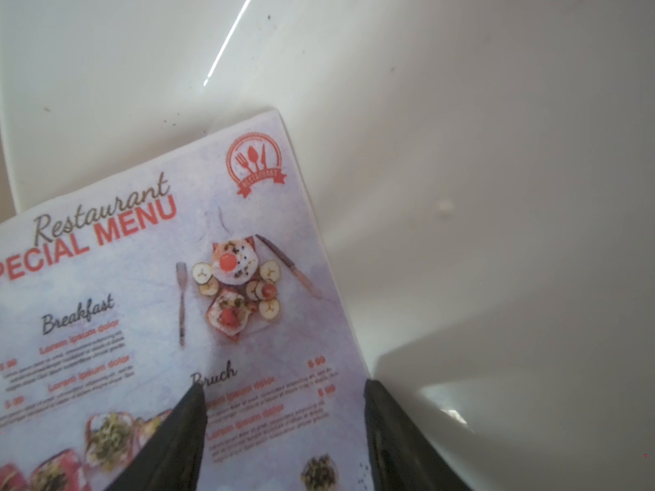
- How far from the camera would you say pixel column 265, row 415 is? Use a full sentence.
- Seen from the camera, pixel column 265, row 415 lies at a depth of 95 mm.
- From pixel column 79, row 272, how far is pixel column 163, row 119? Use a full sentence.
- The real-world distance between pixel column 79, row 272 and pixel column 163, row 119 is approximately 66 mm.
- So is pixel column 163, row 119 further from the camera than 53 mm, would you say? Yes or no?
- Yes.
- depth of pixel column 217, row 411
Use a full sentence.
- The distance between the camera and pixel column 217, row 411 comes out to 93 mm.
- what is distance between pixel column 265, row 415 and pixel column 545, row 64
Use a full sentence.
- The distance of pixel column 265, row 415 from pixel column 545, row 64 is about 118 mm.
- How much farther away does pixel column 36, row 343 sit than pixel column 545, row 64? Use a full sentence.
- How much farther pixel column 36, row 343 is than pixel column 545, row 64 from the camera: 21 mm.
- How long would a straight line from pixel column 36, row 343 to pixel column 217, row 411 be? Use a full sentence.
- Taking depth into account, pixel column 36, row 343 and pixel column 217, row 411 are 72 mm apart.
